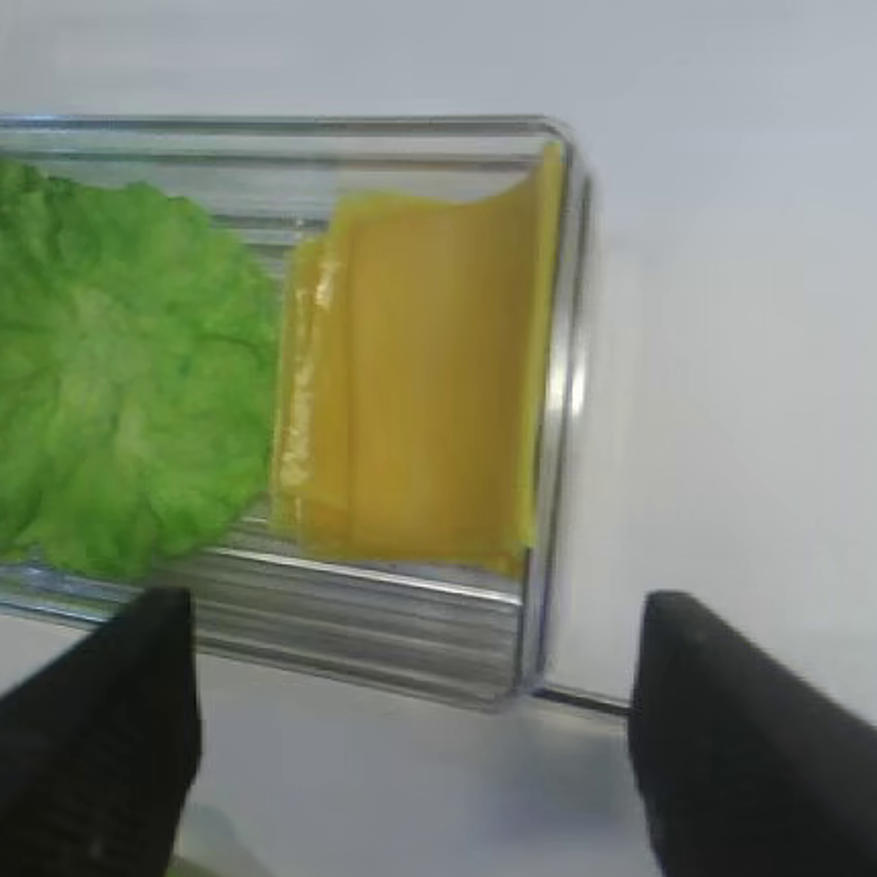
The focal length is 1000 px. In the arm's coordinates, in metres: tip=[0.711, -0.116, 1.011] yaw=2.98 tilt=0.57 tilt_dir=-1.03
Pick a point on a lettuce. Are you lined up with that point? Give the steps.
Lettuce: at (41, 352)
Spot straight below the gripper: (644, 576)
Gap right in the image ≈ -0.174 m
Gap up in the image ≈ 0.066 m
Image right, in the arm's axes = (cos(yaw), sin(yaw)) = (cos(2.98), sin(2.98)) = (-0.987, 0.161)
Image up, in the arm's axes = (-sin(yaw), cos(yaw)) = (-0.161, -0.987)
Move = gap right · image right + gap up · image up = -0.174 · (-0.987, 0.161) + 0.066 · (-0.161, -0.987) = (0.161, -0.093) m
Target = tip + move = (0.711, -0.116) + (0.161, -0.093) = (0.872, -0.209) m
Length of the move = √(0.161² + (-0.093)²) = 0.186 m
Lined up (within 0.02 m)? 0.186 ≥ 0.02, so no
